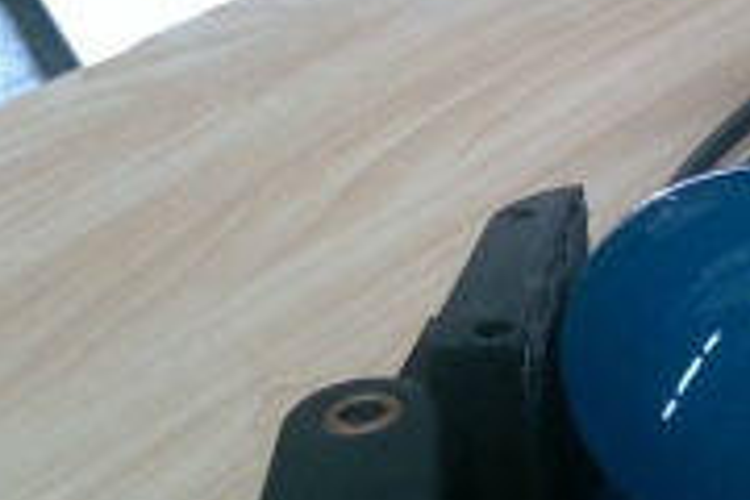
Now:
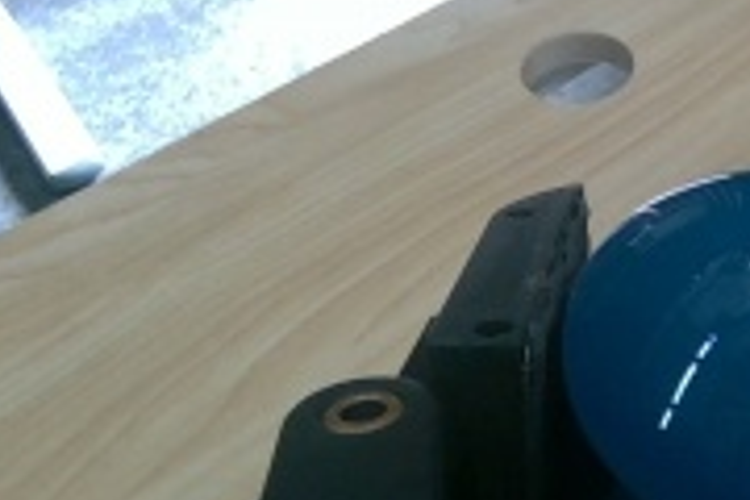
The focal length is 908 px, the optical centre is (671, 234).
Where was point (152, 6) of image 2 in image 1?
out of view
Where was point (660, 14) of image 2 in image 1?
out of view
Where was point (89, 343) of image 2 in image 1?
[205, 149]
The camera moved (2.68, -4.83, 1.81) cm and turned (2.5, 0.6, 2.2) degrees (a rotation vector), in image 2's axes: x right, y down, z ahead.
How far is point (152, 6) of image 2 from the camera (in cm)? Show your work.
Match in image 1: out of view, so can't triangulate
Depth ≈ 148.3 cm
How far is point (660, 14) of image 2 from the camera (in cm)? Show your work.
Match in image 1: out of view, so can't triangulate
Depth ≈ 42.4 cm
